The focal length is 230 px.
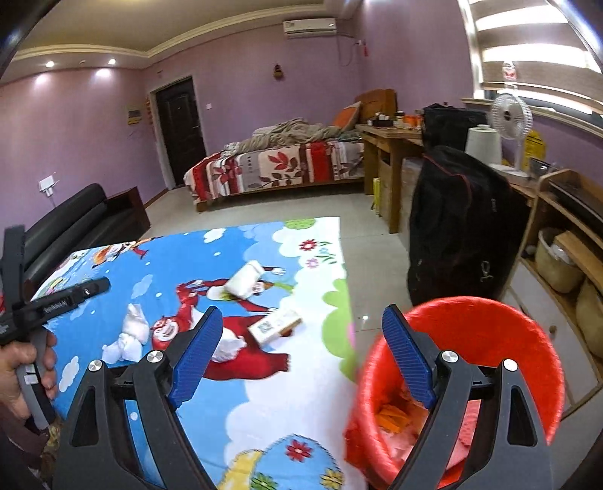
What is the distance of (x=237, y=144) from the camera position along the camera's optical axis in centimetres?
243.7

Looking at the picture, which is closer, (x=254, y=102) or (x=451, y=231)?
(x=451, y=231)

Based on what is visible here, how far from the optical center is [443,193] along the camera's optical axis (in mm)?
640

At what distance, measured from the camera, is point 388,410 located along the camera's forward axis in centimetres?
20.6

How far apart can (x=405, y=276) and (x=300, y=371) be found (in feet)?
3.727

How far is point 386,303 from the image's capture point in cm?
108.9

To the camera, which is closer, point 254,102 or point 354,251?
point 354,251

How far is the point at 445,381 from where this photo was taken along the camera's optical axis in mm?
60

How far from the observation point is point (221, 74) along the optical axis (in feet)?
9.163

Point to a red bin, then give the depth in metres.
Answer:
(486, 339), 0.238 metres

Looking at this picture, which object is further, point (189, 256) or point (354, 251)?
point (354, 251)

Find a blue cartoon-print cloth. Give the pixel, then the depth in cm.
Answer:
(263, 406), 21.1 cm

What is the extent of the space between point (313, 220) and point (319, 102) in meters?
3.298

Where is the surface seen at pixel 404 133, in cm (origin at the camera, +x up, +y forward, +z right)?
(69.9, 119.3, 61.5)

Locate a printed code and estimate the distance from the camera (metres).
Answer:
(265,327), 0.291 metres

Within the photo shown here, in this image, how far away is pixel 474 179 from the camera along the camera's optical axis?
20.16 inches

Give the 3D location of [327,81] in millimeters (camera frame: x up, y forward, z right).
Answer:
(2546, 2866, 364)

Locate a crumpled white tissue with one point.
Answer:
(130, 335)

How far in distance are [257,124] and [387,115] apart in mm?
2180

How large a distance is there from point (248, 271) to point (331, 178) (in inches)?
78.89

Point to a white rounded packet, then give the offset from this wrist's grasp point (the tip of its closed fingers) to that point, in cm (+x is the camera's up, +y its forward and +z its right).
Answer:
(247,281), offset (-1.7, 24.4, -9.3)

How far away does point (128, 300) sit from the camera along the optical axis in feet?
1.262
